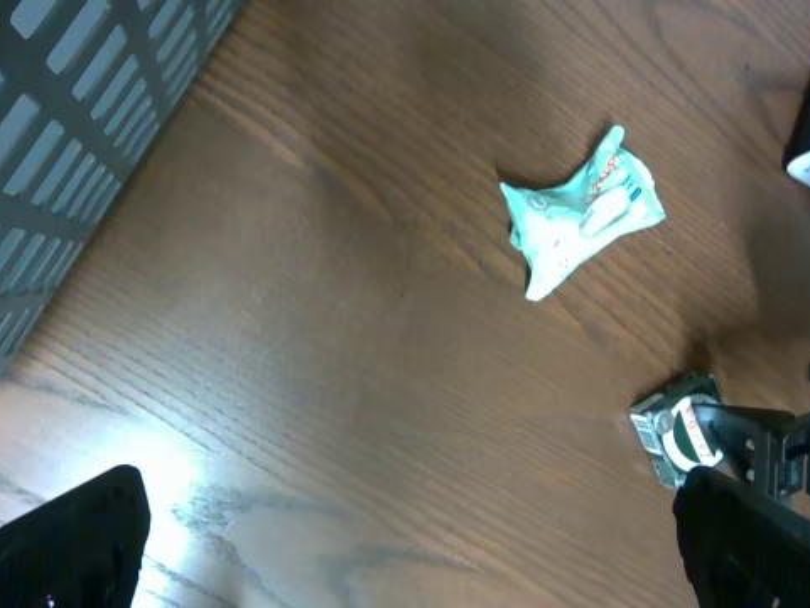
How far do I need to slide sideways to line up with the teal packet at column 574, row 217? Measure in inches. 4.2 to the right
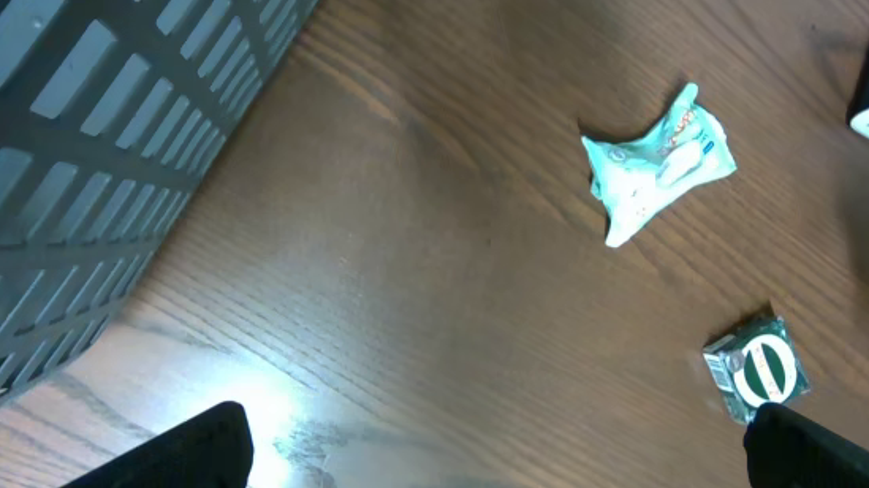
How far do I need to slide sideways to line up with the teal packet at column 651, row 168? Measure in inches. 4.2 to the right
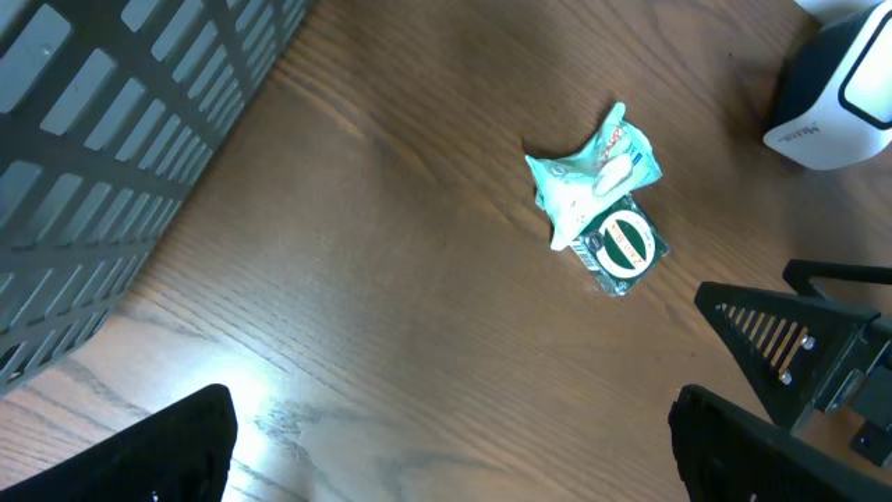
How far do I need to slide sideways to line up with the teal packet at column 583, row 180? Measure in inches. 4.1 to the right
